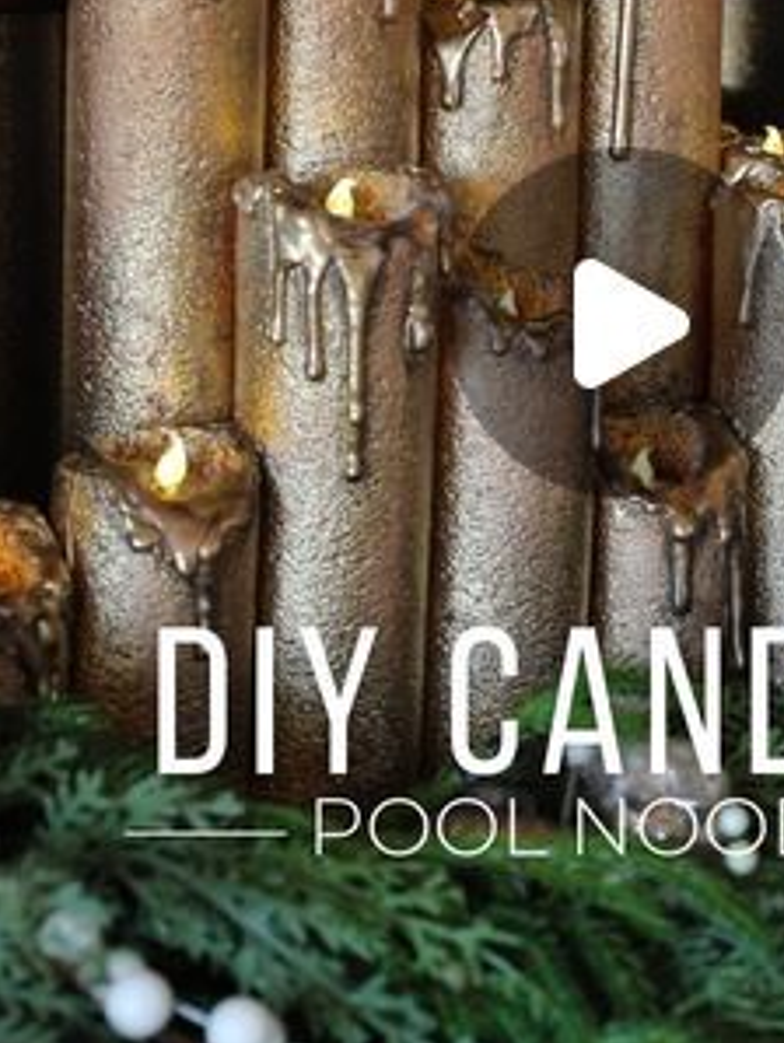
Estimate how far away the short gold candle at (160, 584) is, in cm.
90.7
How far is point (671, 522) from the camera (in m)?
1.00
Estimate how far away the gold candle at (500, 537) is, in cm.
96.6
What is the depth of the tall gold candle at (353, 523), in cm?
92.8
